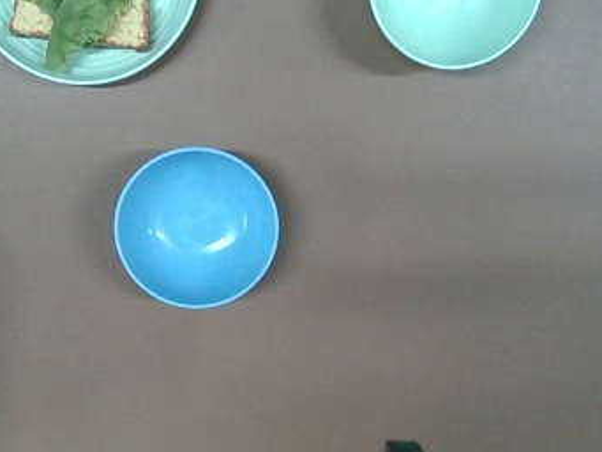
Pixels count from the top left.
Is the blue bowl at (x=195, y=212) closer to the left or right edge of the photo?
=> Left
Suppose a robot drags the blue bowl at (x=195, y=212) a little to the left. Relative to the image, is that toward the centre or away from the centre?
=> Away from the centre
